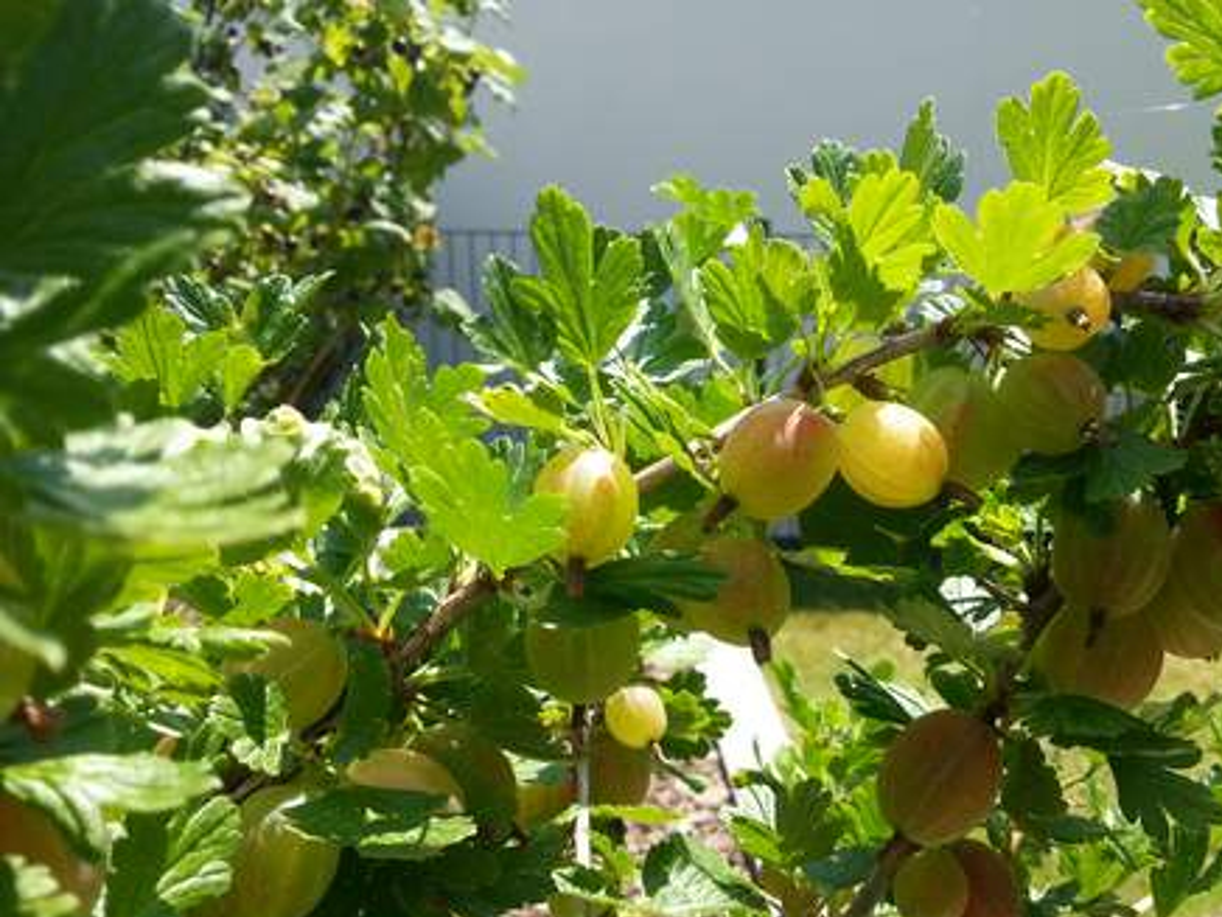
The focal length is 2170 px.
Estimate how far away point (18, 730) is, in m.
0.251
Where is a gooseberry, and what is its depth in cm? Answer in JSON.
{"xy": [278, 865], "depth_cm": 32.9}
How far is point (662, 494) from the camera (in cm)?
37.3
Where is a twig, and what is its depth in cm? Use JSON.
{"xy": [441, 623], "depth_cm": 35.4}
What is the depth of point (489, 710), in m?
0.377
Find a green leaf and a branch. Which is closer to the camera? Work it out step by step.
Green leaf: at (452, 461), depth ≈ 31.7 cm
Branch: at (825, 382), depth ≈ 36.9 cm
Depths: 31.7 < 36.9
Closer: green leaf
